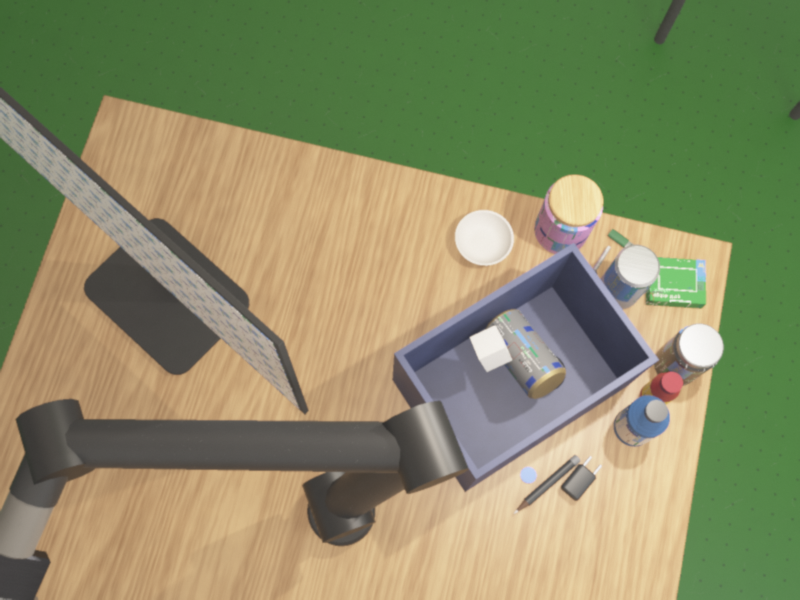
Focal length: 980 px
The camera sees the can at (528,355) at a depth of 1.39 m.
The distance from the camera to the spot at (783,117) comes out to 2.42 m.
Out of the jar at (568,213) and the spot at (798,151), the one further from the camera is the spot at (798,151).
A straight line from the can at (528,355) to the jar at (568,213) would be 0.22 m long.
